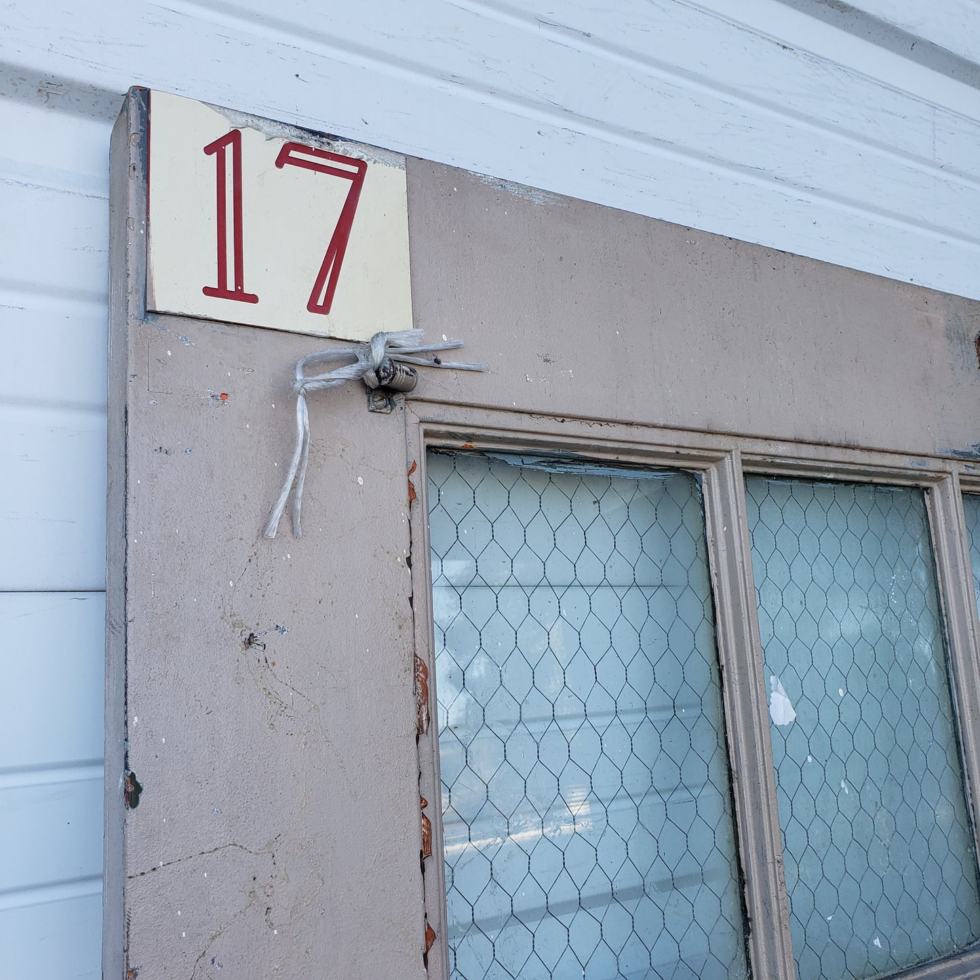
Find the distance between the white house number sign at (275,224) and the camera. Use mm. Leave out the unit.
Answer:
606
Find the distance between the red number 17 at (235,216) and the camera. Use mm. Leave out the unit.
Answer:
597
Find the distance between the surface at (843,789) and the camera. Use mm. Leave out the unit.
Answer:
776
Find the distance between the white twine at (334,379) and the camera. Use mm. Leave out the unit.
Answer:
594
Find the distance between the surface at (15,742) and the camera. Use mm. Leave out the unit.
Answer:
567
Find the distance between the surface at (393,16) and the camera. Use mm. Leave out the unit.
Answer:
683
